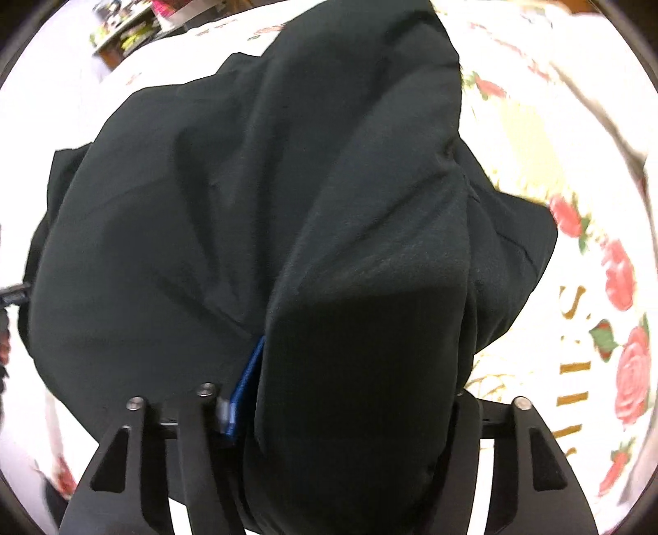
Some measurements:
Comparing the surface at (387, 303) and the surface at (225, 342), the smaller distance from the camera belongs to the surface at (387, 303).
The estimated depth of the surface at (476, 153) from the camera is 18.4 cm.
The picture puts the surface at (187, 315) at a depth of 13.4 cm.
